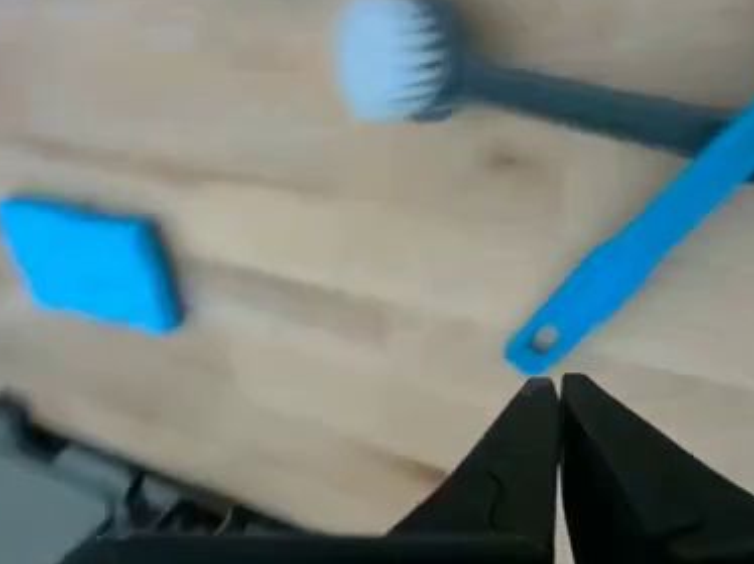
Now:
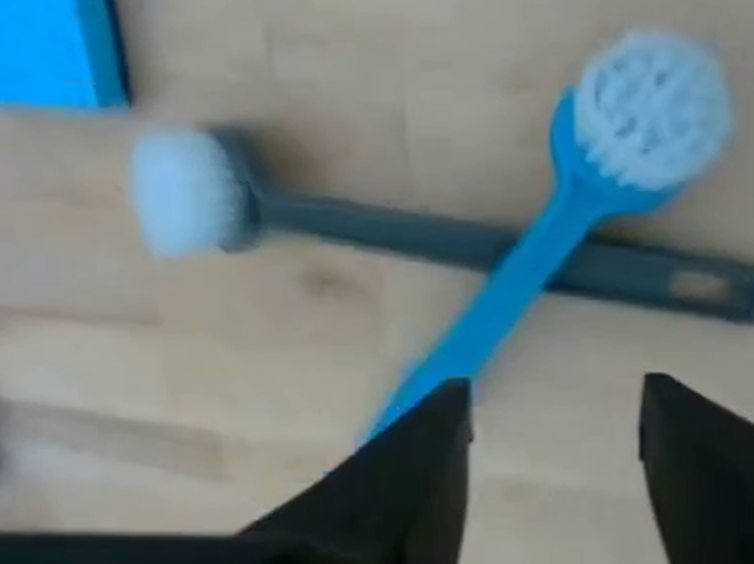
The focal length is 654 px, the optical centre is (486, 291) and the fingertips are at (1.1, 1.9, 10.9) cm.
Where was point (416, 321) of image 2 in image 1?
[601, 205]
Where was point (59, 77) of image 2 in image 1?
out of view
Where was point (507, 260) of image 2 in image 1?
[713, 145]
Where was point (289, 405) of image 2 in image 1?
[456, 282]
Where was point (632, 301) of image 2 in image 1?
out of view
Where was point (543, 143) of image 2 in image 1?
out of view
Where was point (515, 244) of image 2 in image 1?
[724, 128]
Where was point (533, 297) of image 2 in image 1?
[735, 186]
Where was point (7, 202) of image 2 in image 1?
[205, 67]
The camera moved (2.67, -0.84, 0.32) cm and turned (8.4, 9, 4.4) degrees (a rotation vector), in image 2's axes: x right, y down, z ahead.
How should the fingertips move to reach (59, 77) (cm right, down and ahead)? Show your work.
Match in image 1: out of view, so can't triangulate
Depth by eye ≈ 21.2 cm
Right of the camera ≈ -14.0 cm
Down from the camera ≈ -7.0 cm
Offset = (right, down, depth) − fingertips = (-14.0, -7.0, 21.2) − (1.1, 1.9, 10.9) = (-15.1, -8.9, 10.3) cm
Would closing now pinch that exact spot? no
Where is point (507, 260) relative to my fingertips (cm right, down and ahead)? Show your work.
Match in image 1: (713, 145)
Lens distortion: small
Corrected for the turn = (713, 145) rotated by (-8.4, -9, -4.4) degrees = (592, 235)
Parallax in x = 592 − 507 = 85 px
Pixels from centre = 592 − 486 = 106 px
Depth = (focal length × move right − pixels from centre × move ahead) ÷ parallax = (654 × 2.67 − 106 × 0.32) ÷ 85 = (1746.18 − 33.92) ÷ 85 = 1712.26 ÷ 85 = 20.1 cm
Right of the camera = (x − centre x) × depth ÷ focal length = (507 − 486) × 20.1 ÷ 654 = 0.6 cm
Down from the camera = (y − centre y) × depth ÷ focal length = (260 − 291) × 20.1 ÷ 654 = -1.0 cm
Offset = (right, down, depth) − fingertips = (0.6, -1.0, 20.1) − (1.1, 1.9, 10.9) = (-0.5, -2.9, 9.2) cm
Would closing now pinch that exact spot? no
